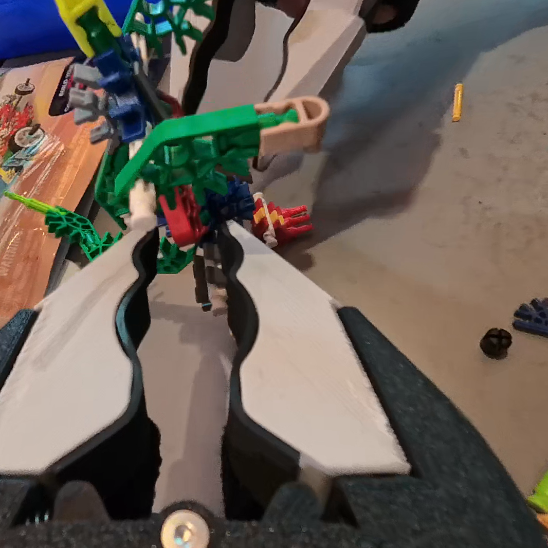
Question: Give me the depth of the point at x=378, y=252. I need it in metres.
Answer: I'd say 0.217 metres.

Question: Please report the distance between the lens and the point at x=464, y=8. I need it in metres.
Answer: It's roughly 0.290 metres from the lens.

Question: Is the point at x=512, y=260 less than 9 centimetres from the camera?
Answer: no

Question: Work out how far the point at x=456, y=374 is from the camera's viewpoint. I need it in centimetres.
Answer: It's 18.7 centimetres away.

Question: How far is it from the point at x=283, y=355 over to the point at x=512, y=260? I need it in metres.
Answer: That's roughly 0.159 metres.

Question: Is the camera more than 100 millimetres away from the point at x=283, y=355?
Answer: no

